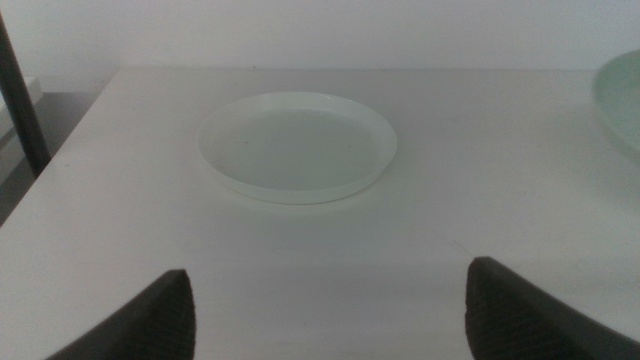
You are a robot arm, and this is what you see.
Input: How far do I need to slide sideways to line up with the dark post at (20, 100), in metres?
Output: Left by 0.249 m
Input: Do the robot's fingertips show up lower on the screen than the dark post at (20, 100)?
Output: Yes
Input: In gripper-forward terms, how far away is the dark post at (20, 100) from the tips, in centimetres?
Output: Roughly 27.1 cm
